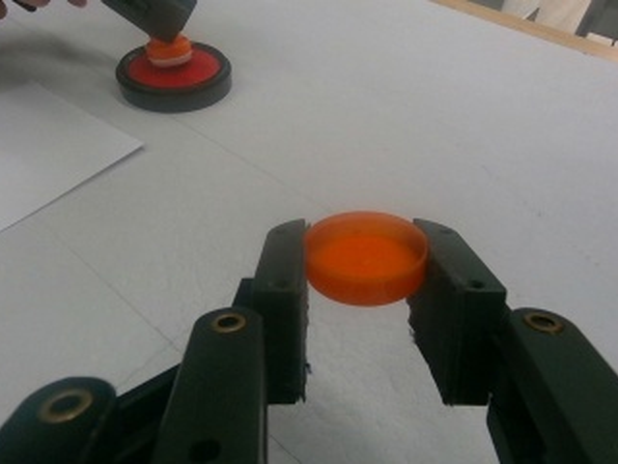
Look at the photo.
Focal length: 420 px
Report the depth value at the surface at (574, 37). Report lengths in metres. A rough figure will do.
About 0.41 m from the camera.
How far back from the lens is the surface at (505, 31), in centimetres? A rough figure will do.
36 cm.
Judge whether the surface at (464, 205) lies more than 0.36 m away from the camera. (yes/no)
no
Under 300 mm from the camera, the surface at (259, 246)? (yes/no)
yes
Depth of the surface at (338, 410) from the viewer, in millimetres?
It's 138 mm away.
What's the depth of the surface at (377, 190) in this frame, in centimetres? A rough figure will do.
Its depth is about 21 cm.
